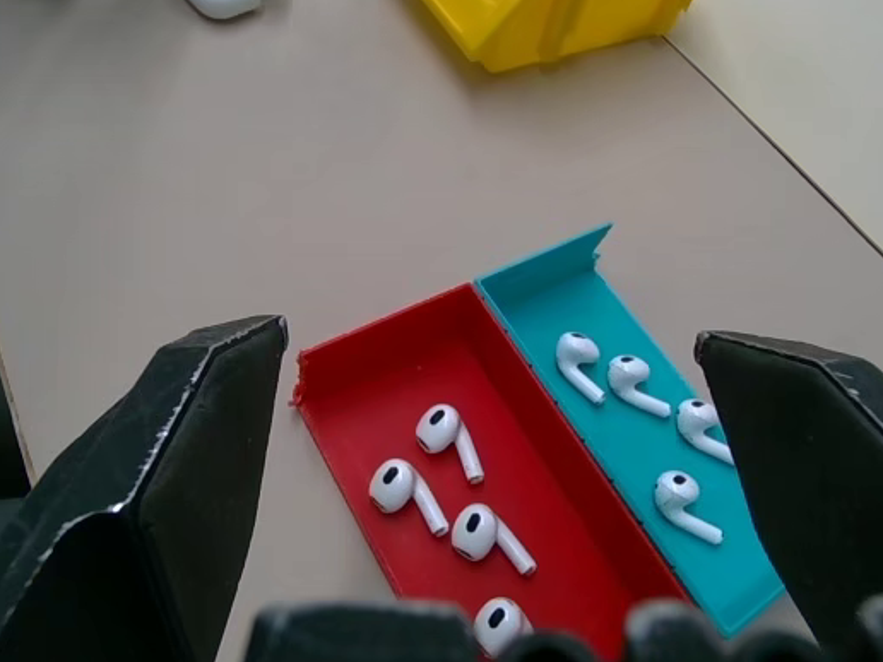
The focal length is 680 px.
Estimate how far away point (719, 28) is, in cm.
42.6
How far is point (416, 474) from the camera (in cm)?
23.4
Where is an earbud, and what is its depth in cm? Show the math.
Position in the image: (675, 488)
Opposite edges: (665, 472), (698, 538)
Size in the image = sqrt((698 - 665)**2 + (538 - 472)**2) = 74 px
Physical size ~ 2.6 cm
Depth = focal length * physical size / size in the image = 680 * 2.6 / 74 = 23.9 cm
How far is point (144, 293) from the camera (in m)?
0.265
